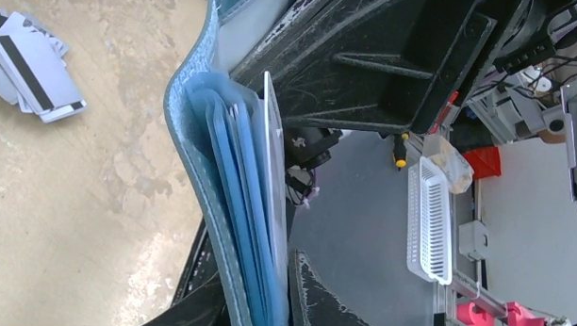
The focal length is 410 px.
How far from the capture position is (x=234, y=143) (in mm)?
83

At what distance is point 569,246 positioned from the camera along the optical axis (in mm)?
2330

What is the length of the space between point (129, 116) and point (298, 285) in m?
0.483

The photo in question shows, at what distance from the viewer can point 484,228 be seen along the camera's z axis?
2.716 m

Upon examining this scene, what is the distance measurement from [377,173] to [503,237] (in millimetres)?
2271

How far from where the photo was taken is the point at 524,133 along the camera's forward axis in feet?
4.590

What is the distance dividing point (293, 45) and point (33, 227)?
0.402 metres

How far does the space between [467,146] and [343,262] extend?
44.69 inches

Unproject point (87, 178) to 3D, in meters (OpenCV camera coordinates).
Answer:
(-0.229, 0.018, 0.461)

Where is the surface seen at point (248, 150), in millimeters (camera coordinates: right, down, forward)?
(-8, -2, 82)

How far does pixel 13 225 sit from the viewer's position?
1.304 ft

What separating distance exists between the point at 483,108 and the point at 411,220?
2.304 feet

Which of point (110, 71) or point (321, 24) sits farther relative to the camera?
point (110, 71)

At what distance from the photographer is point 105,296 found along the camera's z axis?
427 mm

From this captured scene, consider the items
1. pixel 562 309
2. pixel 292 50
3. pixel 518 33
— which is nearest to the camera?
pixel 292 50

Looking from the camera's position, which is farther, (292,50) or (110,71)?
(110,71)

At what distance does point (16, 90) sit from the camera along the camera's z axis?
0.422 meters

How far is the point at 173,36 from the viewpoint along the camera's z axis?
2.047 feet

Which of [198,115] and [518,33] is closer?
[198,115]

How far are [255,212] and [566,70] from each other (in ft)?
2.702

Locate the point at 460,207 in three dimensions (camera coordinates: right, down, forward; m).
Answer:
(1.221, 0.319, 2.836)

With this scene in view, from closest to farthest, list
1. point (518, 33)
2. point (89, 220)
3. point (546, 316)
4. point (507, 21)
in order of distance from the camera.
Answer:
point (507, 21), point (518, 33), point (89, 220), point (546, 316)

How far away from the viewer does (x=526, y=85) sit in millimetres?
754
